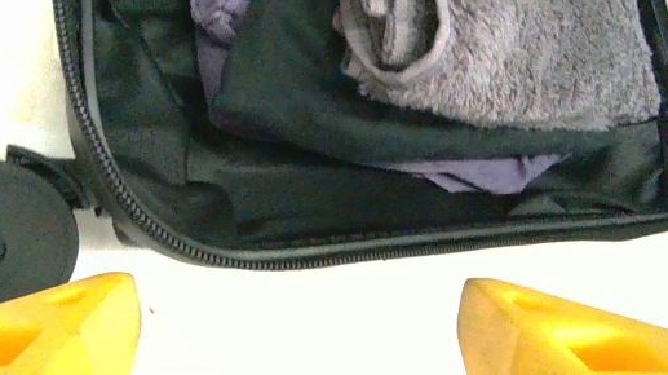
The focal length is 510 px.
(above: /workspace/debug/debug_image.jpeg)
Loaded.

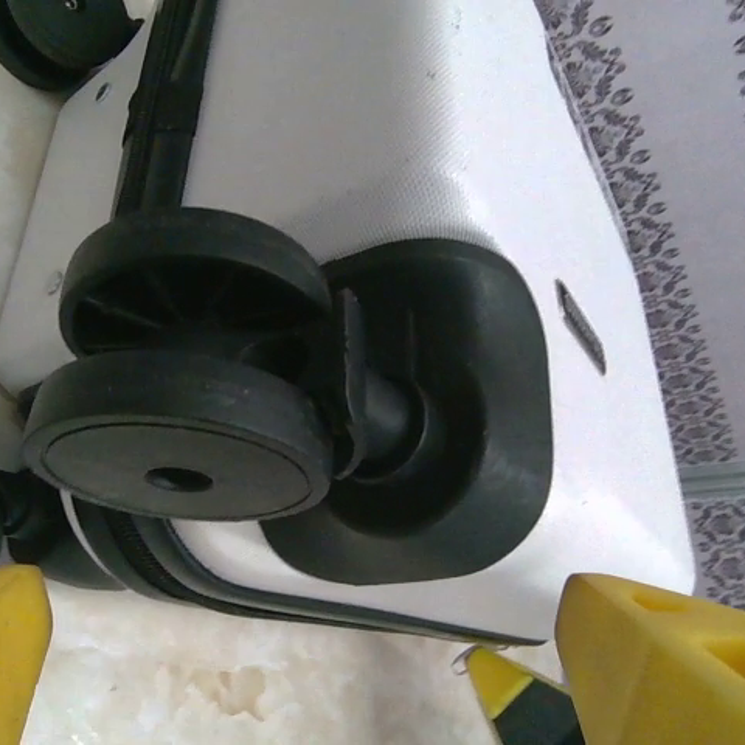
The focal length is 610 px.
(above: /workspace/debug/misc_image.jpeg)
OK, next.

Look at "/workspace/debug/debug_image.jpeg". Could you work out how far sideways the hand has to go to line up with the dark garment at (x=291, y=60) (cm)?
0.3 centimeters to the left

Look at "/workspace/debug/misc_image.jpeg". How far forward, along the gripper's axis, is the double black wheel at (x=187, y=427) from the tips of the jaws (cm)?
1.5 centimeters

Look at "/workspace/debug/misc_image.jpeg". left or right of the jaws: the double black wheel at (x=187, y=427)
Left

